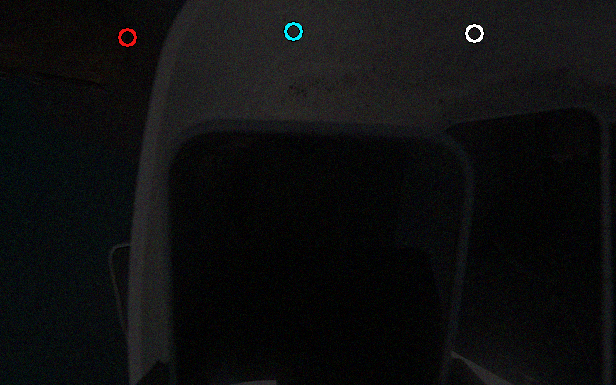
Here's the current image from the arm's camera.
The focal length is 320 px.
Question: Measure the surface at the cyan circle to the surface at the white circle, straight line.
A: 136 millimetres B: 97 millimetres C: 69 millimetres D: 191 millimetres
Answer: B

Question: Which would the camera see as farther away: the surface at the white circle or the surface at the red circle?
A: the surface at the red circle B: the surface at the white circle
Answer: A

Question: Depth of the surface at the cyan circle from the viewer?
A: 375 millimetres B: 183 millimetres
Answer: B

